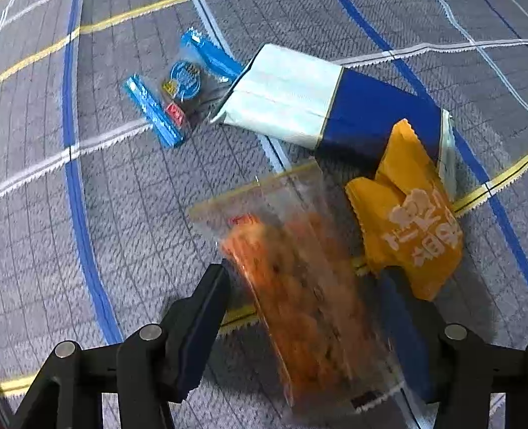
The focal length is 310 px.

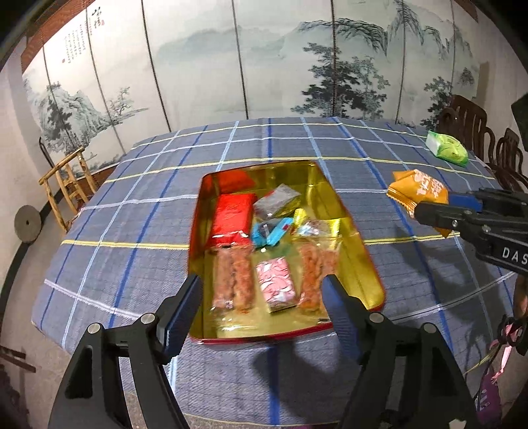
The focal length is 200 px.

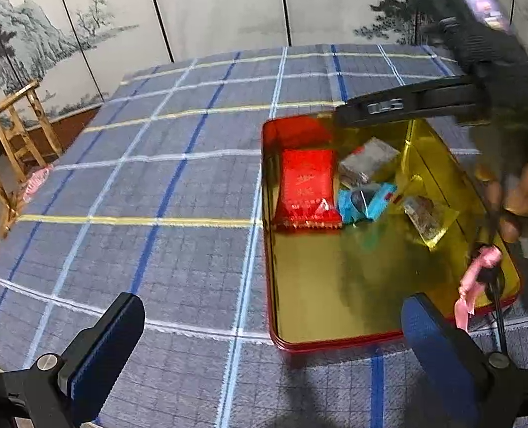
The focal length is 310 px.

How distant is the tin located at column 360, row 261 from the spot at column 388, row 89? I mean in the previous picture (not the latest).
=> 1270 mm.
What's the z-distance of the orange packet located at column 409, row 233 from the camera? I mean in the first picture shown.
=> 101 mm.
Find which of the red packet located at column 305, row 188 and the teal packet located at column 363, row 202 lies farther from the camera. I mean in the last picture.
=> The red packet.
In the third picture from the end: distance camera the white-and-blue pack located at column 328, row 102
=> 141 mm.
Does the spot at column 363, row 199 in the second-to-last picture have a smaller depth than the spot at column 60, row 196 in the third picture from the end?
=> No.
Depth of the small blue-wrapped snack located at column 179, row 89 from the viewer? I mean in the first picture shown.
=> 135 mm.
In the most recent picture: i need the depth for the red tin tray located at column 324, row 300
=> 226 mm.
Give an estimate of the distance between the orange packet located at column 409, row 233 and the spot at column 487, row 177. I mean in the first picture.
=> 98 mm.
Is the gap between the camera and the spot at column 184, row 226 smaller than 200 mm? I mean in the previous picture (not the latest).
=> No.
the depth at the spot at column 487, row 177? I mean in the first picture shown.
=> 149 mm.
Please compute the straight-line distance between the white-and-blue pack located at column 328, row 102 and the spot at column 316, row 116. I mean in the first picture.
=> 11 mm.
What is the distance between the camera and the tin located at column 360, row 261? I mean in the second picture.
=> 191 mm.
